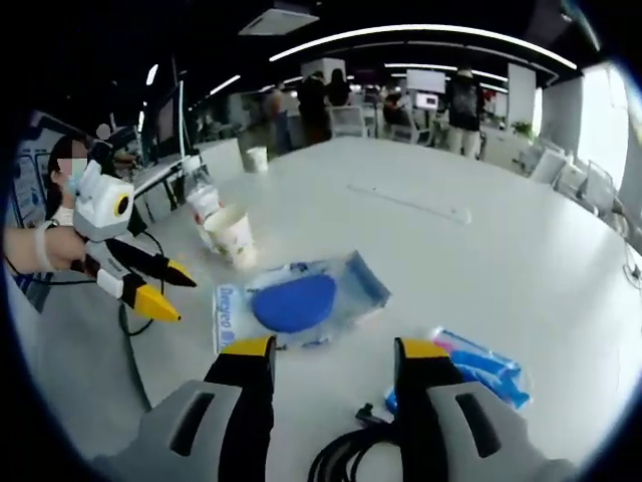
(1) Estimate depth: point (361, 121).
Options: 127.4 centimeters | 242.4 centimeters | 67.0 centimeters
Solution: 242.4 centimeters
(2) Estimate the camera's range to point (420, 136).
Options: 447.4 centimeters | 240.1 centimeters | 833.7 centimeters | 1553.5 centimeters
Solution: 240.1 centimeters
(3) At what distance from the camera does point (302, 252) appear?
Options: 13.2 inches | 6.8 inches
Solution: 13.2 inches
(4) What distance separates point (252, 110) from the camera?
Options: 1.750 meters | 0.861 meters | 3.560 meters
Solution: 3.560 meters
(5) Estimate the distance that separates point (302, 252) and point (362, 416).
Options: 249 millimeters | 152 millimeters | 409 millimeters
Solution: 249 millimeters
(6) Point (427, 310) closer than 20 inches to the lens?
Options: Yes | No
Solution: Yes
